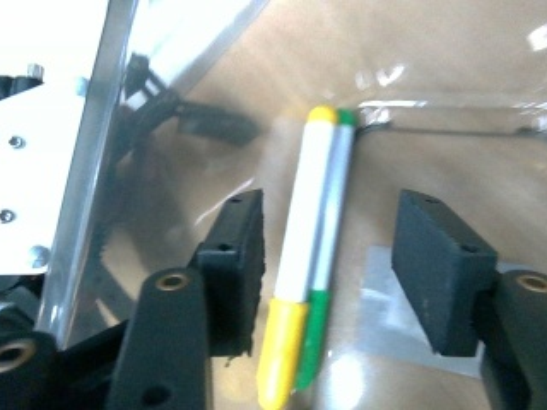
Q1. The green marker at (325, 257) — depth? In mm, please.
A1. 174 mm

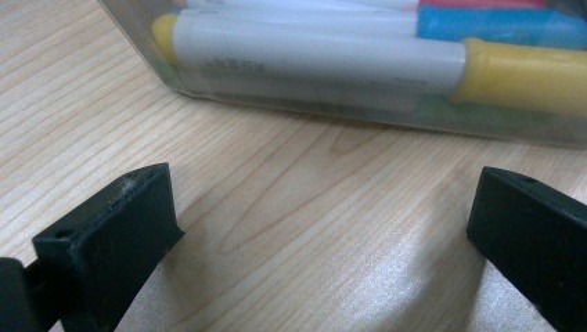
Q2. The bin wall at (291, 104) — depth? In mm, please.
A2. 108 mm

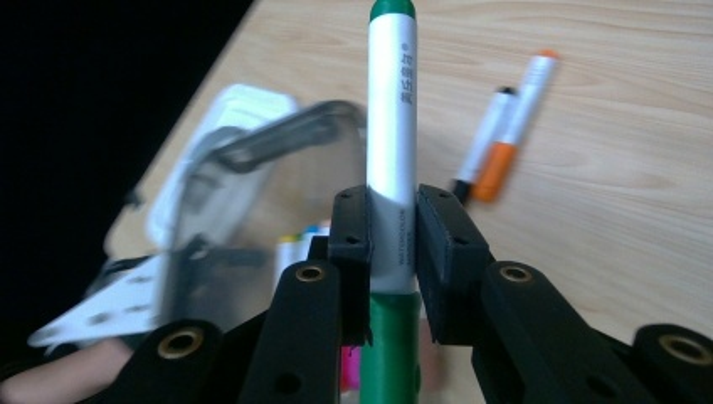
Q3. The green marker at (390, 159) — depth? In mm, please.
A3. 97 mm

